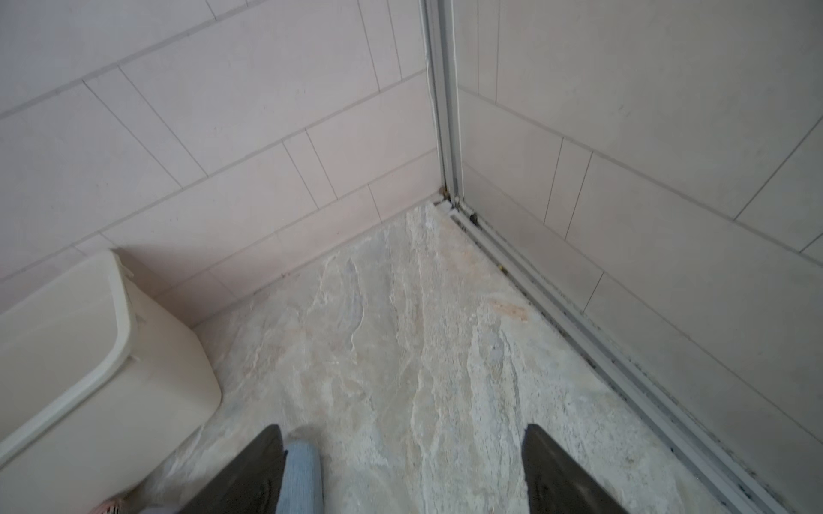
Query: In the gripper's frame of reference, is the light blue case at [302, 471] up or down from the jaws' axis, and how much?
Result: Down: 22.9cm.
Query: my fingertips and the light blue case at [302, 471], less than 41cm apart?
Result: Yes.
